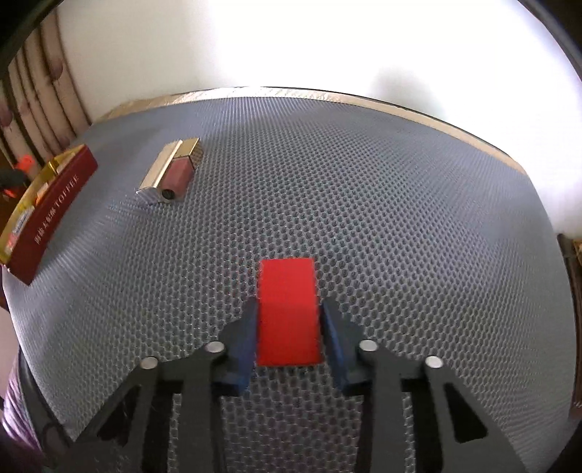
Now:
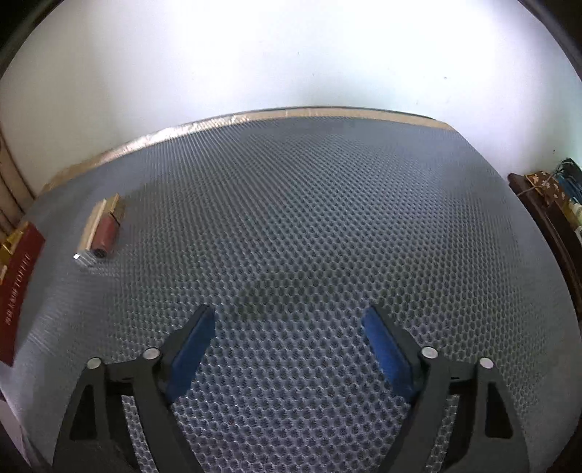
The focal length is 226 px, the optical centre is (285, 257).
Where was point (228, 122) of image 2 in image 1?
[319, 97]
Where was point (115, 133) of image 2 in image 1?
[193, 77]
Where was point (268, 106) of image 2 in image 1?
[357, 93]
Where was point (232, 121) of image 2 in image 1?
[319, 97]
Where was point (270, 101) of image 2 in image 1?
[360, 88]
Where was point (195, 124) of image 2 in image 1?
[285, 90]
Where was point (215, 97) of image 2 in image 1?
[307, 70]
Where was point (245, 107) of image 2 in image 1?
[335, 88]
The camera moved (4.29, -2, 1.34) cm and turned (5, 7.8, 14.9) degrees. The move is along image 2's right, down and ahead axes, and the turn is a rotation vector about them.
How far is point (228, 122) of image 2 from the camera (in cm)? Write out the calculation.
Same point in image 1: (319, 97)
Lens distortion: too large to triangulate
Depth by eye ≈ 38.3 cm
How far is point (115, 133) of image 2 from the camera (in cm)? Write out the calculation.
Same point in image 1: (193, 77)
Lens distortion: too large to triangulate
Depth by eye ≈ 38.0 cm
